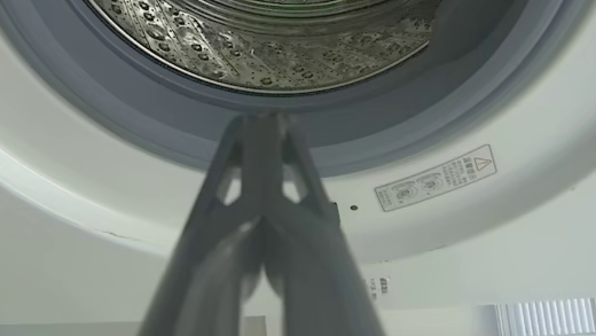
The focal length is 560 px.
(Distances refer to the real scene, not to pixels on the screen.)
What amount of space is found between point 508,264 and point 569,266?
0.040 metres

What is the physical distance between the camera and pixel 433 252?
0.406 metres

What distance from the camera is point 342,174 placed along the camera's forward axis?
0.381m

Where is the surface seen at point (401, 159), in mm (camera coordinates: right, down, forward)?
(67, -6, 373)

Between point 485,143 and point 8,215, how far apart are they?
0.332 m

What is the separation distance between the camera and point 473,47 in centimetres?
33.8

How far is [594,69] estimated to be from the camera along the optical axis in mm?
317

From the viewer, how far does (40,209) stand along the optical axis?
393mm

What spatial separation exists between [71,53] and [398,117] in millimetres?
211

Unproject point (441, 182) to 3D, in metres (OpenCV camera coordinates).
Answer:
(0.095, 0.009, 0.382)

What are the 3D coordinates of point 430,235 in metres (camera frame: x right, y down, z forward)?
(0.092, 0.046, 0.406)

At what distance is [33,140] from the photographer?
38.0cm

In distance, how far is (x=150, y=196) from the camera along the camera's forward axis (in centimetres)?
40.6

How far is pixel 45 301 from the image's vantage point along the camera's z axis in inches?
18.69

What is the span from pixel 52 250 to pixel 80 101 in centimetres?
13.6

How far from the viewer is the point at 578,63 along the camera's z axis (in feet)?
1.038

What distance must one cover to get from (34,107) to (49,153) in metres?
0.038
